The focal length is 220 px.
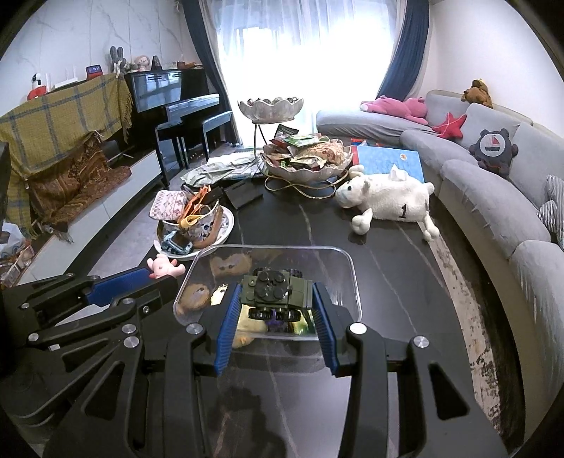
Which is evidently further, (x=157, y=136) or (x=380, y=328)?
(x=157, y=136)

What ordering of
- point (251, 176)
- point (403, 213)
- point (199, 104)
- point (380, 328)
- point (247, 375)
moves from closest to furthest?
point (247, 375), point (380, 328), point (403, 213), point (251, 176), point (199, 104)

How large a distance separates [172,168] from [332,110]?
68.89 inches

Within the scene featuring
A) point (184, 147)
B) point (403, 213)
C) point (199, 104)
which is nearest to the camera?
point (403, 213)

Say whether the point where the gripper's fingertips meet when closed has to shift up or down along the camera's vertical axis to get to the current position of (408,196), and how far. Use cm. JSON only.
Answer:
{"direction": "up", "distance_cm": 12.3}

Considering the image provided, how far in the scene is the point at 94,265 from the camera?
102.9 centimetres

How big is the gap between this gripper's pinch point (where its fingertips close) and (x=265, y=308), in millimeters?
28

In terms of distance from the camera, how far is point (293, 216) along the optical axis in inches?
22.08

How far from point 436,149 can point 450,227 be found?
0.508m

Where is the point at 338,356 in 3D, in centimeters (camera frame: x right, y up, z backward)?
(2.1, -4.3, -6.2)

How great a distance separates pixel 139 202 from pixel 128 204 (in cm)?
21.4

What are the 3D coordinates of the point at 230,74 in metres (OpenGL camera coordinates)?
(-0.555, 1.910, -2.119)

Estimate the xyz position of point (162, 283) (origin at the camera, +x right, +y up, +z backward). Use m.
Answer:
(-0.076, -0.036, -0.128)

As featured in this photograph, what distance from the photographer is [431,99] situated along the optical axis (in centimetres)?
163.3

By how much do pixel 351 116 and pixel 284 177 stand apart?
155.4 cm

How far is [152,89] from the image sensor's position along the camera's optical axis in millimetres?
1441

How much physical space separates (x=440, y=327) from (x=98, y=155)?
1.914m

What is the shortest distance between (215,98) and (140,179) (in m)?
1.395

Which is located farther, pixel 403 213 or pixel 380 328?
pixel 403 213

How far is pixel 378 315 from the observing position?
0.317 m

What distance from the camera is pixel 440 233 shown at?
1.032 metres

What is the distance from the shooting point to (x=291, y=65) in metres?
2.030

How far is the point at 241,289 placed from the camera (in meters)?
0.115

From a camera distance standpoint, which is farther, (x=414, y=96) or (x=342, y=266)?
(x=414, y=96)

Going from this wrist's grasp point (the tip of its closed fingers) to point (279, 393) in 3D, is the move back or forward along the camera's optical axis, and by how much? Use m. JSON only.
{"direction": "forward", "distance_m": 0.106}

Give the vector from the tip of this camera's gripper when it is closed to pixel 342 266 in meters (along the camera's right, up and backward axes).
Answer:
(0.102, -0.020, -0.190)

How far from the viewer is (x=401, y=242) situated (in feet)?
1.480
